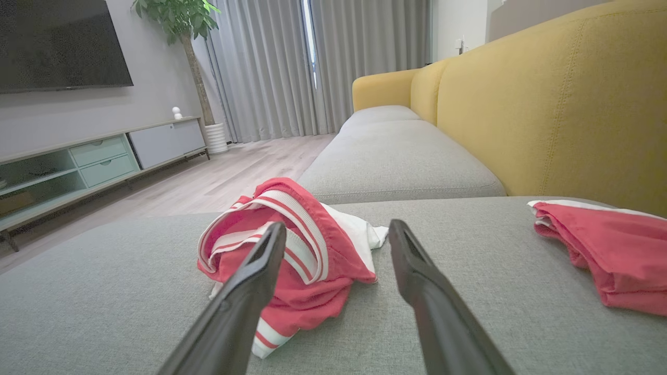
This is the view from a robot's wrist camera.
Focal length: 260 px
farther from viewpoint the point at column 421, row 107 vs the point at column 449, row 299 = the point at column 421, row 107
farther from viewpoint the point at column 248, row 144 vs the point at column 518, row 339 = the point at column 248, row 144
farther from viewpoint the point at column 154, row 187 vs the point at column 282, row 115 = the point at column 282, row 115
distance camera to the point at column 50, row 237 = 150 centimeters
